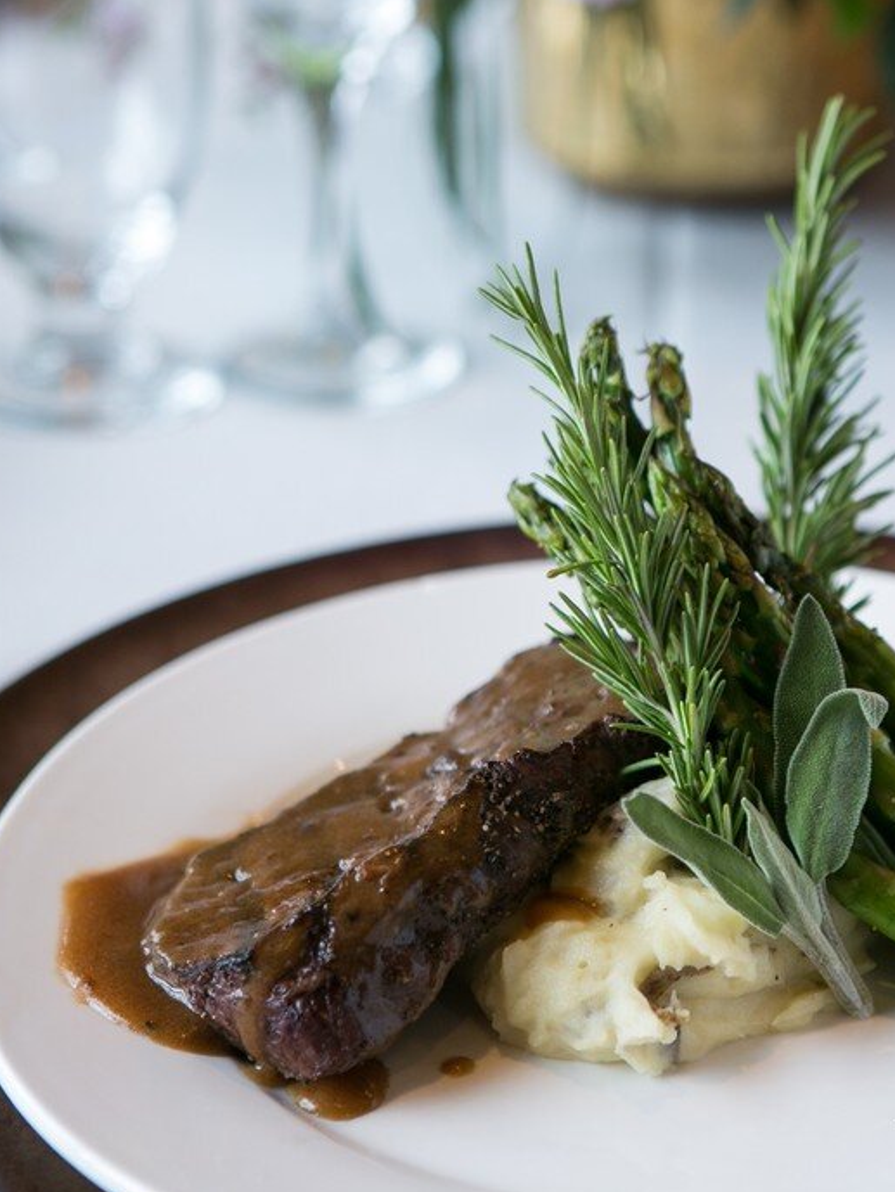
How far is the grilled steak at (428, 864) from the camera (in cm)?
75.1
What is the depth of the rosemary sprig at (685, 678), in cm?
75.1
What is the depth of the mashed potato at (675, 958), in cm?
75.1
